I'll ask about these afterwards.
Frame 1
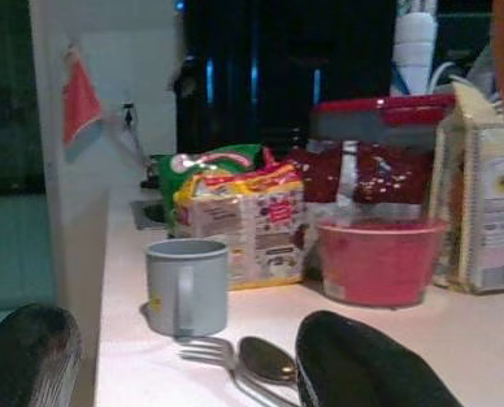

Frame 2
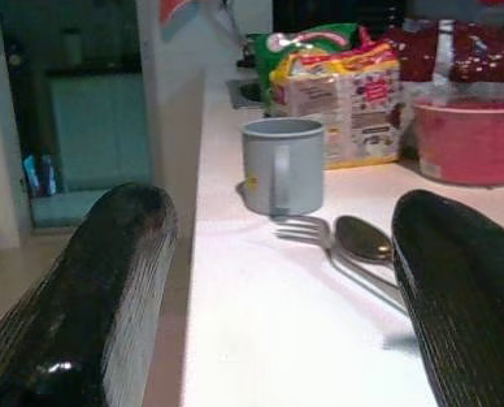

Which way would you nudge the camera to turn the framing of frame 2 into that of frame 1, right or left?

Right.

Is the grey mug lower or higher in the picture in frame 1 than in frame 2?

Lower.

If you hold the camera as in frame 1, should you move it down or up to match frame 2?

Down.

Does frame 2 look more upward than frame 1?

No.

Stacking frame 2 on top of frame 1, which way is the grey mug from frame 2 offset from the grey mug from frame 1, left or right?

Right.

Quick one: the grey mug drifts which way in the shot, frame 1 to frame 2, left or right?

Right.

